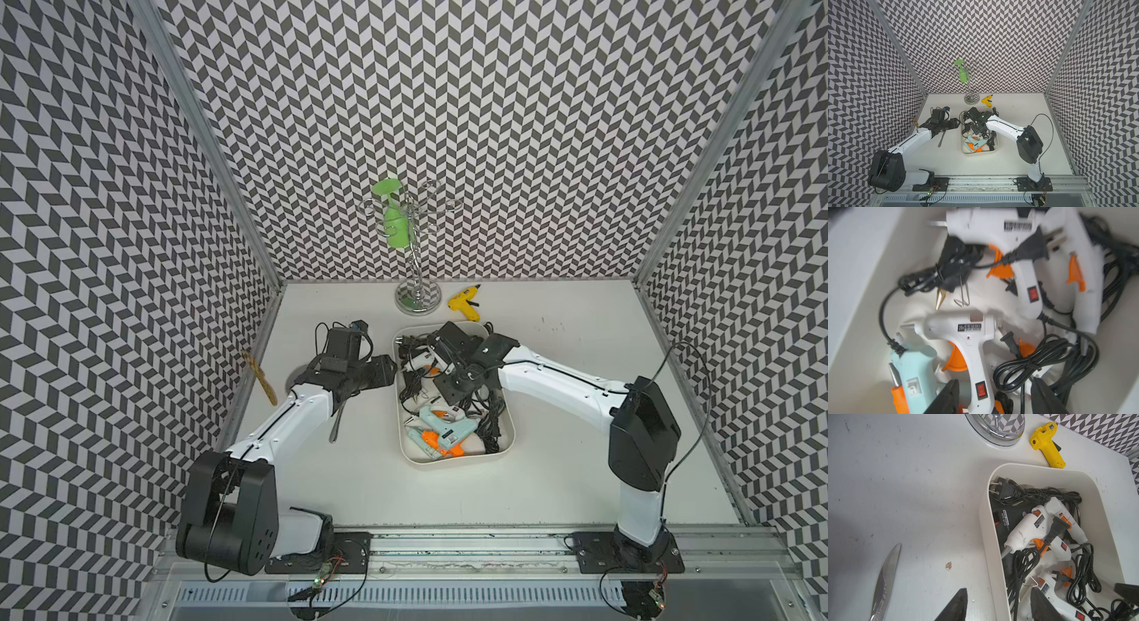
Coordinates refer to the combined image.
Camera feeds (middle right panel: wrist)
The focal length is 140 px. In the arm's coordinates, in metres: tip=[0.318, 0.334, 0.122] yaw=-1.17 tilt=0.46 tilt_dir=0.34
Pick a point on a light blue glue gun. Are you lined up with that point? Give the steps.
Light blue glue gun: pixel (912, 368)
Spot straight below the gripper: (984, 348)
Offset right in the picture ≈ -0.075 m
Offset up in the picture ≈ -0.013 m
Picture right, in the arm's axes = (cos(yaw), sin(yaw)) = (cos(-1.17), sin(-1.17)) = (0.390, -0.921)
Picture up, in the arm's axes = (-sin(yaw), cos(yaw)) = (0.921, 0.390)
Move = offset right · picture right + offset up · picture up = -0.075 · (0.390, -0.921) + (-0.013) · (0.921, 0.390) = (-0.041, 0.064) m
New position = tip + move = (0.318, 0.334) + (-0.041, 0.064) = (0.277, 0.398) m
Distance to move = √((-0.041)² + 0.064²) = 0.076 m
Lined up (within 0.02 m)? 0.076 ≥ 0.02, so no
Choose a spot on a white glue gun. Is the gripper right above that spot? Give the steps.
White glue gun: pixel (971, 335)
Spot straight below the gripper: (984, 348)
Offset right in the picture ≈ -0.014 m
Offset up in the picture ≈ 0.016 m
Picture right, in the arm's axes = (cos(yaw), sin(yaw)) = (cos(-1.17), sin(-1.17)) = (0.390, -0.921)
Picture up, in the arm's axes = (-sin(yaw), cos(yaw)) = (0.921, 0.390)
Move = offset right · picture right + offset up · picture up = -0.014 · (0.390, -0.921) + 0.016 · (0.921, 0.390) = (0.009, 0.019) m
New position = tip + move = (0.318, 0.334) + (0.009, 0.019) = (0.327, 0.353) m
Distance to move = √(0.009² + 0.019²) = 0.021 m
Lined up (within 0.02 m)? 0.021 ≥ 0.02, so no
